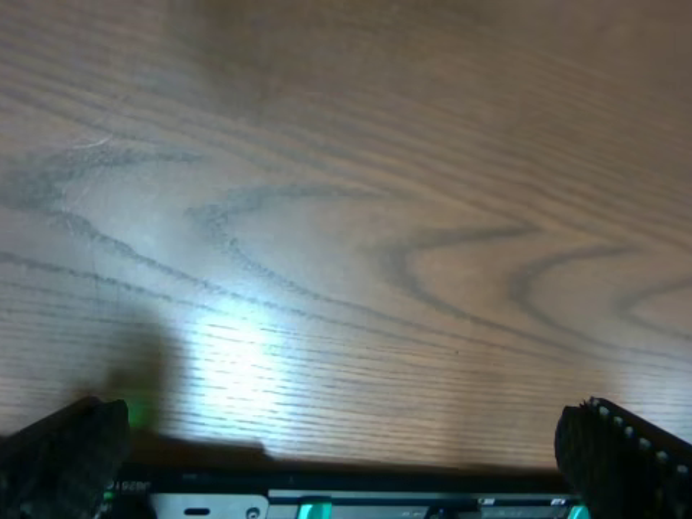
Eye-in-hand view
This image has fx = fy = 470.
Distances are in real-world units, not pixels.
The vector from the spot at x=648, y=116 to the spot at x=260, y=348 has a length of 11.5 inches.
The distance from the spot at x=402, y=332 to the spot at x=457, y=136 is 5.1 inches.
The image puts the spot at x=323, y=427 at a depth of 12.9 inches.
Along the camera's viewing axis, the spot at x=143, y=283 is 10.4 inches out.
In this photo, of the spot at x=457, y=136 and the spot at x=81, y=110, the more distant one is the spot at x=457, y=136.
